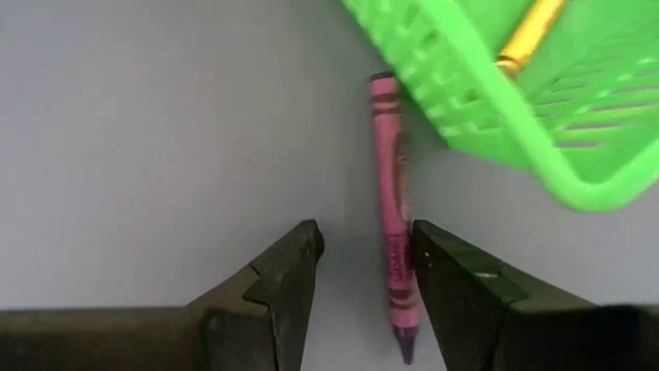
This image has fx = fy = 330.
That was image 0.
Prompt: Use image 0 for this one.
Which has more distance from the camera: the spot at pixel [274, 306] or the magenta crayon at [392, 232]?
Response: The magenta crayon at [392, 232] is the more distant one.

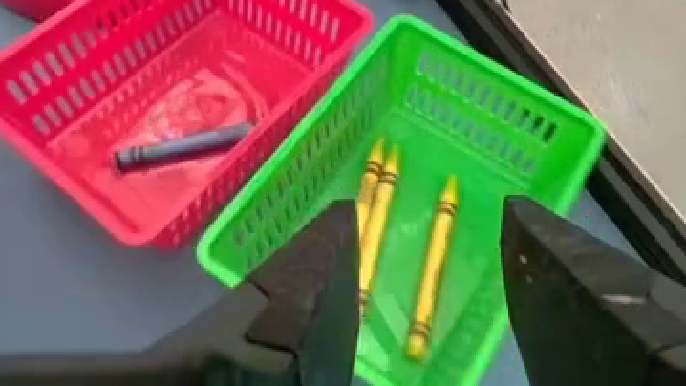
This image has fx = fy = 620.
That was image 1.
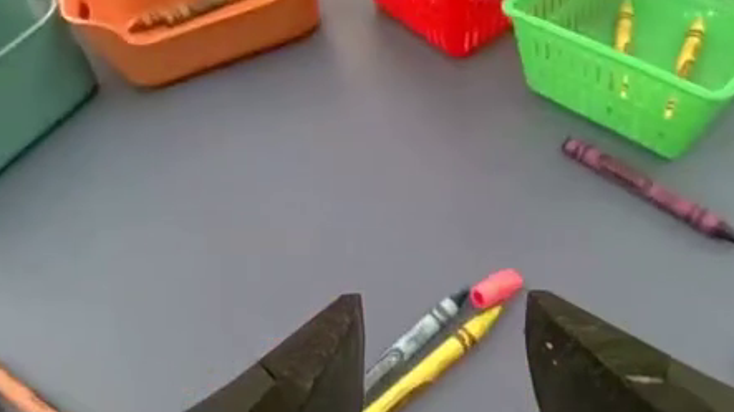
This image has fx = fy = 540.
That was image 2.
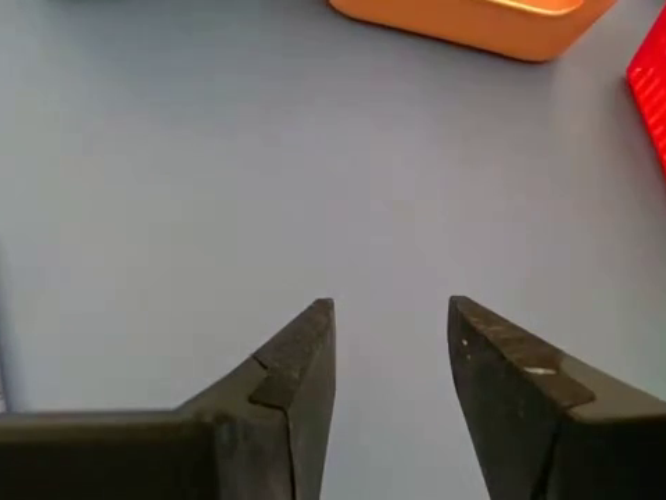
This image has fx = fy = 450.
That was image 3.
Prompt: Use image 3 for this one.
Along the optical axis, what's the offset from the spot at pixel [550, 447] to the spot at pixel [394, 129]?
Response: It's 154 millimeters farther away.

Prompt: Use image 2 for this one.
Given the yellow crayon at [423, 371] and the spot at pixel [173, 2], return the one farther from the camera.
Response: The spot at pixel [173, 2] lies farther out.

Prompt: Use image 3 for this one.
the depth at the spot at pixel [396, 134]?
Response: I'd estimate 214 millimeters.

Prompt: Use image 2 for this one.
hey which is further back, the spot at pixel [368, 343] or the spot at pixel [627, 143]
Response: The spot at pixel [627, 143], by depth.

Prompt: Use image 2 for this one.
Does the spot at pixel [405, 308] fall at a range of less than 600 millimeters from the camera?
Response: Yes

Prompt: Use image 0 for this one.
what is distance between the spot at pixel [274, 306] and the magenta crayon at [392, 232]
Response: Looks like 46 millimeters.

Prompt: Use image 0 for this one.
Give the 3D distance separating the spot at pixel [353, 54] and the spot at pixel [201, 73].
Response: Looks like 46 millimeters.

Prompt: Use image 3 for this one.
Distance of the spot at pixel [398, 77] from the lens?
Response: Roughly 227 millimeters.

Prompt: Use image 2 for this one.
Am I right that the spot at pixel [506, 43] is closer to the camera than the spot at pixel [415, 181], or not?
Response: No

